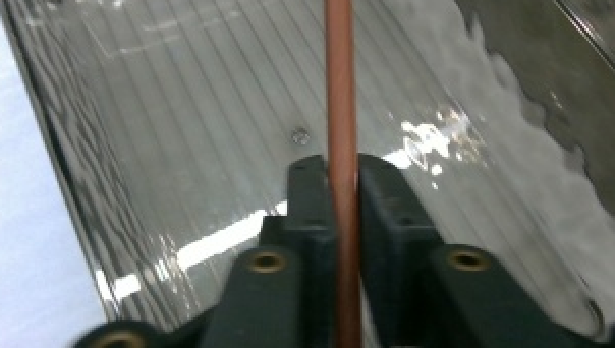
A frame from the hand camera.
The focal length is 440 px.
What depth would a depth sensor at the camera report for the spot at [225, 233]? Use millimetres. No need to be exact.
177 mm.
Say which is more distant from the camera: the spot at [43, 114] or the spot at [434, 108].
The spot at [434, 108].
How far is the spot at [102, 106] from where the picture was taken? Use millimetres. No need to be exact.
191 mm.
The spot at [609, 192] is how far from the camera? Use millimetres. No need to be exact.
189 mm.
